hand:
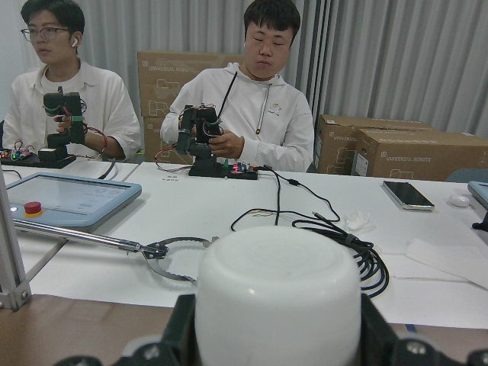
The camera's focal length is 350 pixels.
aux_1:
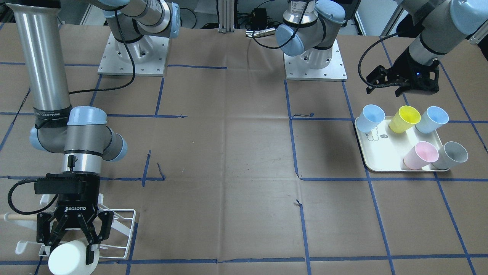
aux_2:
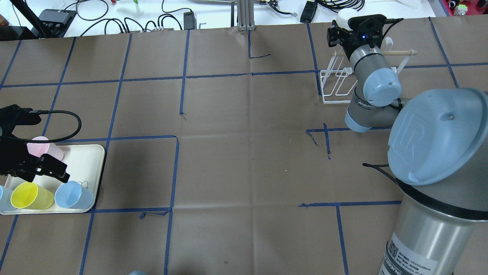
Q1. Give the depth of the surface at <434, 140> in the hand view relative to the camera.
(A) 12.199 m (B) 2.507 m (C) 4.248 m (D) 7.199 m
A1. B

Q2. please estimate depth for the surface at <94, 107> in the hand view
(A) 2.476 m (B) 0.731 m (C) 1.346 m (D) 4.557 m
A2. C

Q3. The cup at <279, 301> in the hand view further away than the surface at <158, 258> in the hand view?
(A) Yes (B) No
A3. B

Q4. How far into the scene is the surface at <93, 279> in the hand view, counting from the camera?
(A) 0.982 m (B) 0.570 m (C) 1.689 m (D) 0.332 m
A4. B

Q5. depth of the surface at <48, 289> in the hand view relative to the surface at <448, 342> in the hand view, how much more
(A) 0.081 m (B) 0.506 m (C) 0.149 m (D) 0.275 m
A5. C

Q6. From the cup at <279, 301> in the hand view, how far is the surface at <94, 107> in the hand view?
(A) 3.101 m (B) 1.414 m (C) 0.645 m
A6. B

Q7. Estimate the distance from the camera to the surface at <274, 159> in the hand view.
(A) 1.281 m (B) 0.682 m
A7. A

